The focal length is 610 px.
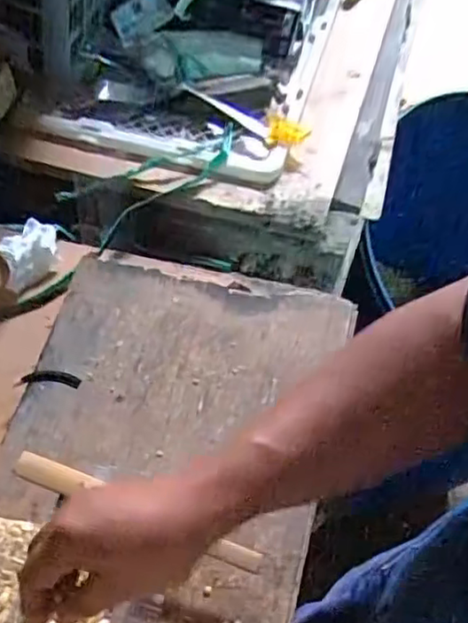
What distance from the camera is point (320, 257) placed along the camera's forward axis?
0.780 meters

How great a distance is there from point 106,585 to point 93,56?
2.403ft

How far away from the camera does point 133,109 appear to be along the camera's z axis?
33.74 inches

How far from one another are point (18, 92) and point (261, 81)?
1.015ft

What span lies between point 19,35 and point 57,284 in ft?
1.033

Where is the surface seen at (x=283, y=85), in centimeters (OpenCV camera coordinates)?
(5.3, -27.4, 92.1)

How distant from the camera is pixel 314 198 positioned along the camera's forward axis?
81.2 centimetres

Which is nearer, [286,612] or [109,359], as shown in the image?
[286,612]

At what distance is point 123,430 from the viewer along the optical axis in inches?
22.63

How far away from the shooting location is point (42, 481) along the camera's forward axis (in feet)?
1.591

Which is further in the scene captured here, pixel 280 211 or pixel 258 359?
pixel 280 211

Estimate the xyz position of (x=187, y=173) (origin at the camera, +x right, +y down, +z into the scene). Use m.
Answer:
(-0.062, -0.155, 0.806)

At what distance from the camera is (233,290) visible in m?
0.702

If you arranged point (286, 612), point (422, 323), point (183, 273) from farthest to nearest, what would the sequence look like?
point (183, 273), point (286, 612), point (422, 323)

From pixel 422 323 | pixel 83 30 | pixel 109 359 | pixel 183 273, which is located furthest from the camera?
pixel 83 30

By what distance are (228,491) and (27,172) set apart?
57.9 centimetres

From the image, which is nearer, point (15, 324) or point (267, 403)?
point (267, 403)

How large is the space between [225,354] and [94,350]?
0.136 metres

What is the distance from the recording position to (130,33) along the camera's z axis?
2.985 ft

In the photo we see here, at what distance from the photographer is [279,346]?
25.48 inches

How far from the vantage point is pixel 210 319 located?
0.669m

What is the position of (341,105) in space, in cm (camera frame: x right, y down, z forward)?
(13.1, -25.1, 94.2)

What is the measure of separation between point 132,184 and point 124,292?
174 millimetres
